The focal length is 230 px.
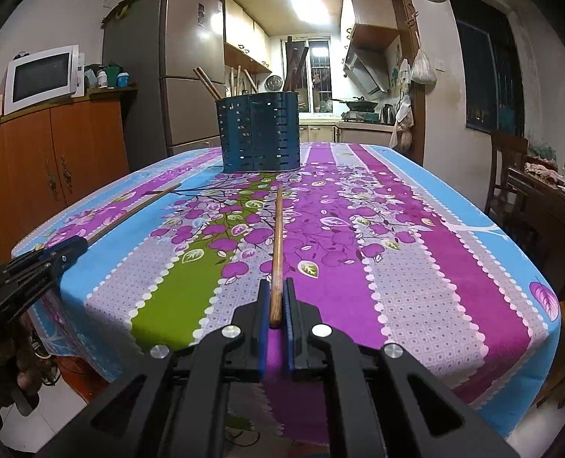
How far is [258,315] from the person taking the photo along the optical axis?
0.297 feet

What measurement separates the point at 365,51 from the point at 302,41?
1.713m

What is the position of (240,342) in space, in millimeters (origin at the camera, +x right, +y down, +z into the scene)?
(-15, 40, 73)

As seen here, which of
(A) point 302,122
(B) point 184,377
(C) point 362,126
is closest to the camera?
(B) point 184,377

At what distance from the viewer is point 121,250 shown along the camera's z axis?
182 millimetres

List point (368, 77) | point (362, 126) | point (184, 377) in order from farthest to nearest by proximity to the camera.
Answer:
1. point (368, 77)
2. point (362, 126)
3. point (184, 377)

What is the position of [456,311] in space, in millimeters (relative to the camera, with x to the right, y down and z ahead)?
(105, 49, 102)

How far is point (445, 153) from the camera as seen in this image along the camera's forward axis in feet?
4.086

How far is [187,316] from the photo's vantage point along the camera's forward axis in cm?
11.6

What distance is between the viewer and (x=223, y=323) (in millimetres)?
112

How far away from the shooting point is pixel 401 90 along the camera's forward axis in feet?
4.240

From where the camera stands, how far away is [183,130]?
38.67 inches

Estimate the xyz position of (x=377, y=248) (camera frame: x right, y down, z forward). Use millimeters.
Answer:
(74, 15, 169)

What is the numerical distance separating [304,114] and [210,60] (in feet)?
8.556

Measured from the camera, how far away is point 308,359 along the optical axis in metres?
0.067

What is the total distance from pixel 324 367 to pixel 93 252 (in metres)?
0.241

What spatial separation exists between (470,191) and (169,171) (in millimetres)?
1906

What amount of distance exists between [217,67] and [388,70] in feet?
5.565

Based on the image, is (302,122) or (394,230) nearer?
(394,230)

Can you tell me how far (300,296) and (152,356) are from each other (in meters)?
0.089

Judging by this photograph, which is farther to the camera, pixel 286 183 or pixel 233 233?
pixel 286 183

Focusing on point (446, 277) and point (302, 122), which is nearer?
point (446, 277)

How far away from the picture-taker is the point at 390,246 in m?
0.169
